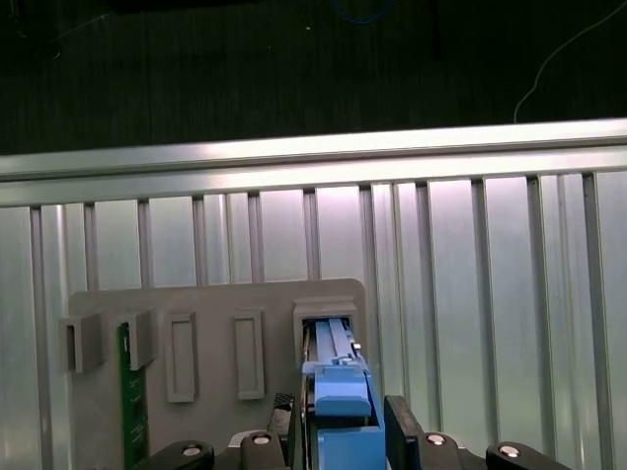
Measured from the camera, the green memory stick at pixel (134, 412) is ten inches away.
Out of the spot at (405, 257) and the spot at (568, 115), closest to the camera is the spot at (405, 257).
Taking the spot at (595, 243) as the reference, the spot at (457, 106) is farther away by thirty inches.
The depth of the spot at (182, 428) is eleven inches.
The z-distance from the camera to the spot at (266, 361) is eleven inches.
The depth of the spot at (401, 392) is eleven inches.
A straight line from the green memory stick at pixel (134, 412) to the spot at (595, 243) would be thirteen inches long.
